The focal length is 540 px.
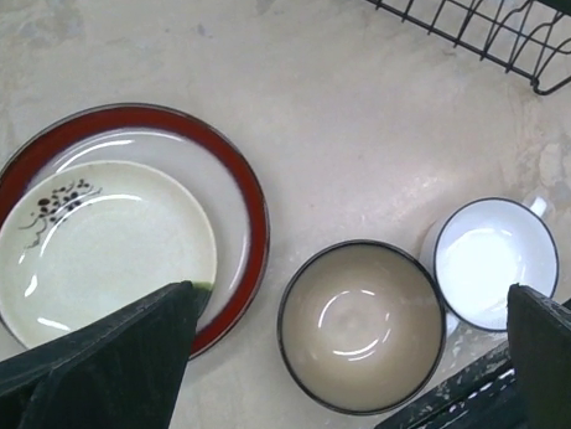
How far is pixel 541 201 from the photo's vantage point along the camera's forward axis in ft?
1.532

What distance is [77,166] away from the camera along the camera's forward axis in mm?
417

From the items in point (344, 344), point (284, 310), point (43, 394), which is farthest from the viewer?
point (344, 344)

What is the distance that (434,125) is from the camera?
1.565 ft

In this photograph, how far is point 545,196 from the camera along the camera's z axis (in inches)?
18.45

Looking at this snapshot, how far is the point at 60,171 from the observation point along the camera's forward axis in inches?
16.90

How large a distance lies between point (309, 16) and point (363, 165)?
0.486 feet

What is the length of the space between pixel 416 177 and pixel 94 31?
304mm

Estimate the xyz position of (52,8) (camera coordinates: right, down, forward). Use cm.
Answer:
(-19.4, -17.5, 48.6)

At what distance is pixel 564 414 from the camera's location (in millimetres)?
96

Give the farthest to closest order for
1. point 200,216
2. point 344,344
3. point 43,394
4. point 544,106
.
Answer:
point 544,106 → point 344,344 → point 200,216 → point 43,394

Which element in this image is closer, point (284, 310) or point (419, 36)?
point (284, 310)

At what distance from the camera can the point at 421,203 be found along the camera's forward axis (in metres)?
0.465

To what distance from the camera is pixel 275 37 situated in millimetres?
487

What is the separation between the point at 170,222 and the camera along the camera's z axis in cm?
42.4

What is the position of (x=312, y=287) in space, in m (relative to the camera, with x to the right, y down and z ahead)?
(0.023, 0.056, 0.418)

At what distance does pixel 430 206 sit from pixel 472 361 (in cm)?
14.0

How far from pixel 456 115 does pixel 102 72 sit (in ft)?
1.024

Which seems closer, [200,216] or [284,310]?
[284,310]

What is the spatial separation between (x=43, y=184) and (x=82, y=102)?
0.298ft

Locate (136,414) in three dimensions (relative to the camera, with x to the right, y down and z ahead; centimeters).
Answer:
(-3.0, 4.2, 11.8)

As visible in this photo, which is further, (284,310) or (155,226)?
(155,226)

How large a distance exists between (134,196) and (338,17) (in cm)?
24.3
